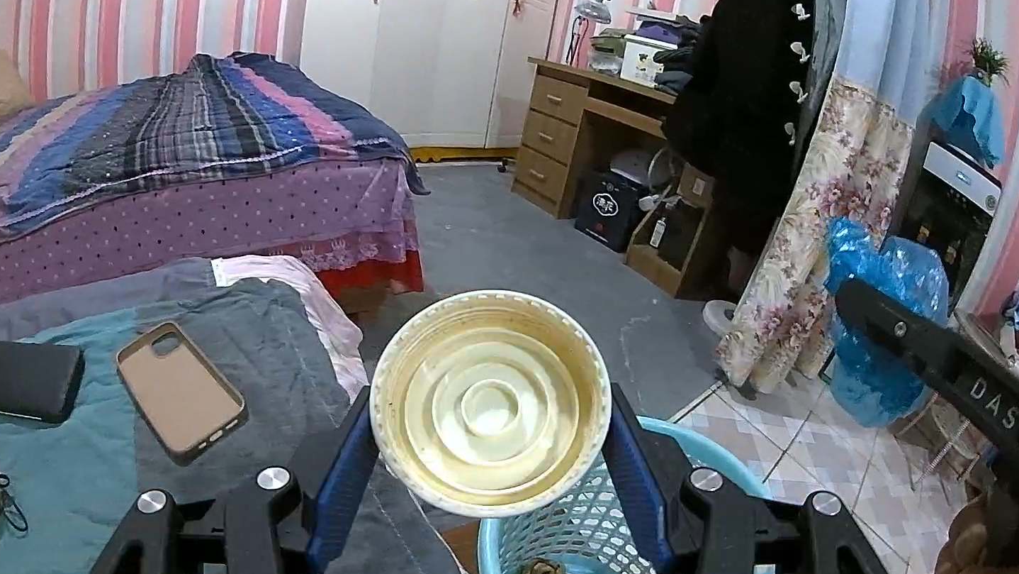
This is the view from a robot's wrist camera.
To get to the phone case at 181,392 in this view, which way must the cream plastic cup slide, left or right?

left

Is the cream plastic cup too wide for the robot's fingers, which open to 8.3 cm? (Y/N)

N

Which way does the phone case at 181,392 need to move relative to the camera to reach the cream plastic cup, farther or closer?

closer

